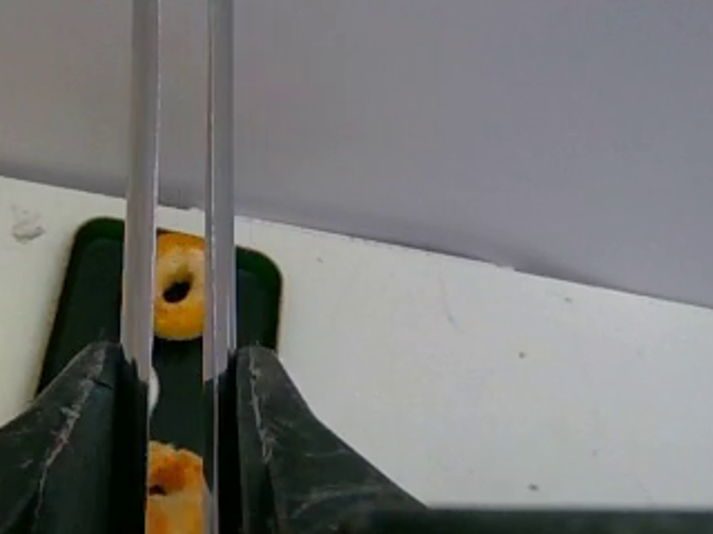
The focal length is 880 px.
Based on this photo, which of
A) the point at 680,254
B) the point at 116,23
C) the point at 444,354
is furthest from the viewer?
the point at 680,254

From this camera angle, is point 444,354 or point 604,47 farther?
point 444,354

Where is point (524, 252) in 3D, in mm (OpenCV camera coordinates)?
(155, -14, 862)

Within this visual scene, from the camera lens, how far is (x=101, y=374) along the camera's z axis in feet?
0.410

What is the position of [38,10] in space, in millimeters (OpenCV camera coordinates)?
(-225, -183, 594)

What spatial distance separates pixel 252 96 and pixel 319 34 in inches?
3.12

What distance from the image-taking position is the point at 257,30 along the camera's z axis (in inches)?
24.63

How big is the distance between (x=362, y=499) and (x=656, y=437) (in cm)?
79.4

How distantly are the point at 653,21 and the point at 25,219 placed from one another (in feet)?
1.649

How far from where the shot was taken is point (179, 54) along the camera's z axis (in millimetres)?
638

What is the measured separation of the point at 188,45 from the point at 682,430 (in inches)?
21.86

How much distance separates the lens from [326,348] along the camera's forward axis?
0.747m

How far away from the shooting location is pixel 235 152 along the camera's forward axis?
72.9 centimetres

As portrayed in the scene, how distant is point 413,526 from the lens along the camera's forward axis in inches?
1.52

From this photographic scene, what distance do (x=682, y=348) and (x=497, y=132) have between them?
31.9cm

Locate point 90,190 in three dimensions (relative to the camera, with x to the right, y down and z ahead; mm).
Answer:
(-238, -69, 757)

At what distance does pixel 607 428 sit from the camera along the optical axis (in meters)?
0.809

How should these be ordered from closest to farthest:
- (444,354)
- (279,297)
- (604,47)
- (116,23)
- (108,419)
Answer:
(108,419) → (116,23) → (604,47) → (279,297) → (444,354)

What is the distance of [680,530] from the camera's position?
0.036 meters

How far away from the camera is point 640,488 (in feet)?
2.575

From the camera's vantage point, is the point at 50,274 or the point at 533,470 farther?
the point at 533,470

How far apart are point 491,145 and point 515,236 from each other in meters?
0.129

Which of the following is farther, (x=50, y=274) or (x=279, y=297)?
(x=279, y=297)
